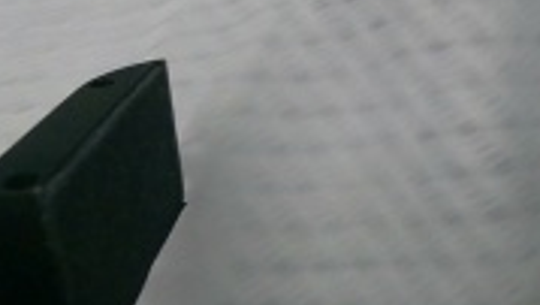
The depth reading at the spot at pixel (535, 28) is 0.11 metres.
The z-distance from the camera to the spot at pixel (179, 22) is 0.14 metres.
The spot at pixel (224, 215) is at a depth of 0.12 metres.
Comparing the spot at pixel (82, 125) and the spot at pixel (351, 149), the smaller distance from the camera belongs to the spot at pixel (82, 125).
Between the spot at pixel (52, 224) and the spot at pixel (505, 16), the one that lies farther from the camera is the spot at pixel (505, 16).
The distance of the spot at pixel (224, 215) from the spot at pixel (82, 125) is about 0.04 metres.
